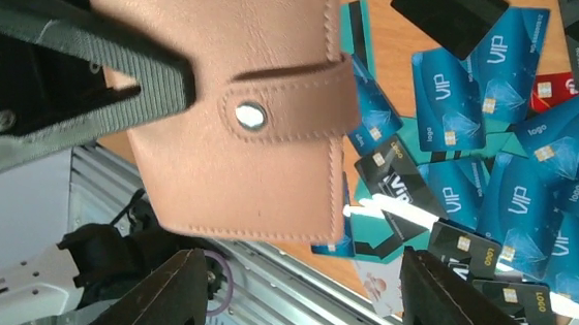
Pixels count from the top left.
How much should the claw move across and up or down to aim at the black card located at x=454, y=8?
Answer: 12 cm to the right, 2 cm up.
I'm aiming for the blue card located at x=450, y=119: left or right from here?
Answer: Right.
In the approach direction, what's the distance between the fingertips and the blue card located at x=450, y=119?
Answer: 23 cm.
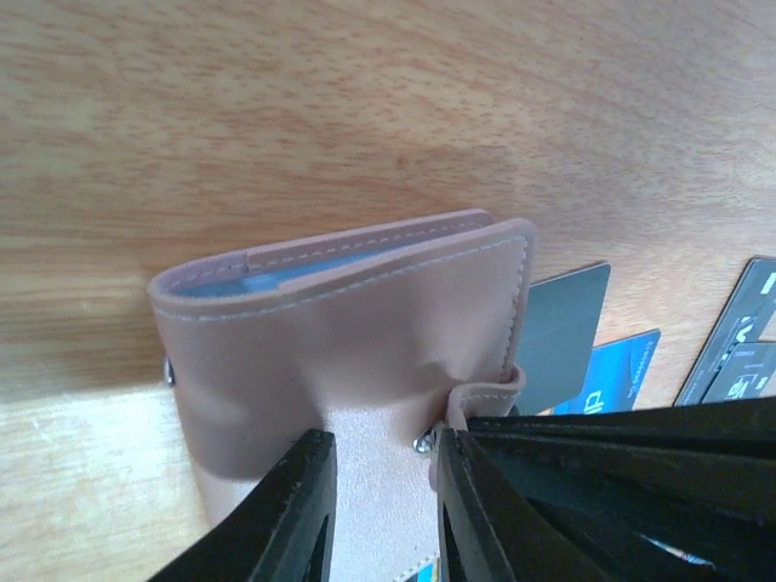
I'm aiming for the black card located at x=747, y=370: left or right from here?
Answer: Right.
In the approach direction, what's the distance between the fingertips and the black card located at x=747, y=370?
Answer: 14 cm.
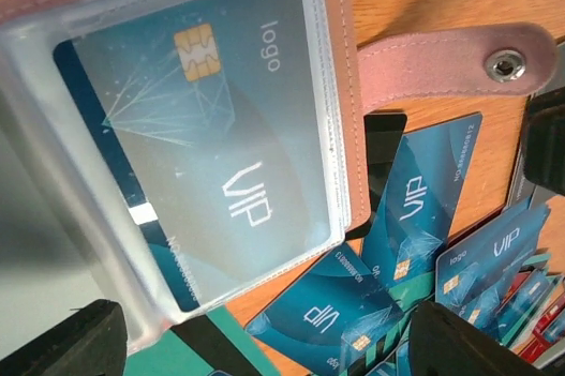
I'm aiming for the gold chip located at x=195, y=44: left or right from here?
Answer: Left.
In the approach direction, what's the distance between the fingertips and the gold chip located at x=195, y=44?
Answer: 2 cm.
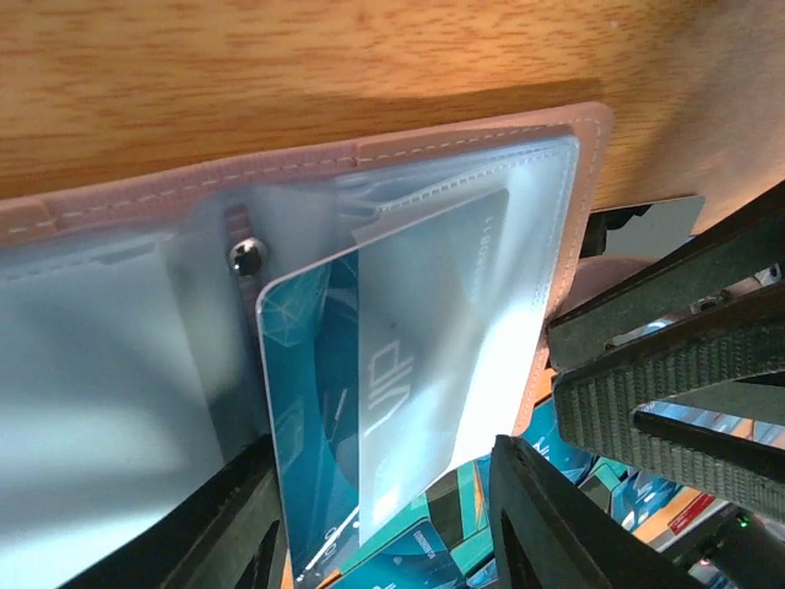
I'm aiming for the card holder located at x=137, y=383: left or right from here?
Answer: Left.
